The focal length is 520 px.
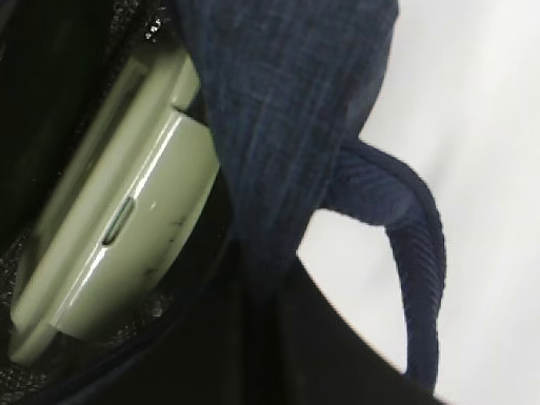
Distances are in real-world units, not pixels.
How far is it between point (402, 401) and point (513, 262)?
0.28 meters

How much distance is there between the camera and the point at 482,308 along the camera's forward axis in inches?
12.54

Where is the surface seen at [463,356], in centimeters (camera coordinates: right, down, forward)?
(11.7, 9.3, 32.4)

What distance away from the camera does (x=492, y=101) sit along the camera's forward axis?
0.951ft

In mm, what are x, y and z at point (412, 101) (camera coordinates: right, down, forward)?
(78, -56, 284)

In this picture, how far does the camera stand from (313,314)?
87 millimetres

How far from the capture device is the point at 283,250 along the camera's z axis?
10.8 centimetres

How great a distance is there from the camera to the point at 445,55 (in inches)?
11.05

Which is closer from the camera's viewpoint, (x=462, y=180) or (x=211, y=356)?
(x=211, y=356)

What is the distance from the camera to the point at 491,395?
0.33m

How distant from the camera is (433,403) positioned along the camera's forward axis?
6.5 centimetres

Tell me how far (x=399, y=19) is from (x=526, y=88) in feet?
0.28

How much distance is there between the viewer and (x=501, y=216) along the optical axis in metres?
0.31

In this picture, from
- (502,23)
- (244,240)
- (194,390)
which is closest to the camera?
(194,390)

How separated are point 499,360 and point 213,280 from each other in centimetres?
28.7

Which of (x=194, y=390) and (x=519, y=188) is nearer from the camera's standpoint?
(x=194, y=390)

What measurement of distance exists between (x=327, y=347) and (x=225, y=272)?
0.095 feet

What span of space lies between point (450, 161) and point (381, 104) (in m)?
0.05

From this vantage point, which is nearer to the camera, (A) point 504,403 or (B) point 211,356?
(B) point 211,356

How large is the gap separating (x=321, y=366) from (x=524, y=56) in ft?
0.90

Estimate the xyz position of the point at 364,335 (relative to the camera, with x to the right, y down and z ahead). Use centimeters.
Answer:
(5.6, 7.8, 31.4)

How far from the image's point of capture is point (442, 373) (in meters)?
0.33

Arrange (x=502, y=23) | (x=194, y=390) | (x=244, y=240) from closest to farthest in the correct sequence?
(x=194, y=390), (x=244, y=240), (x=502, y=23)
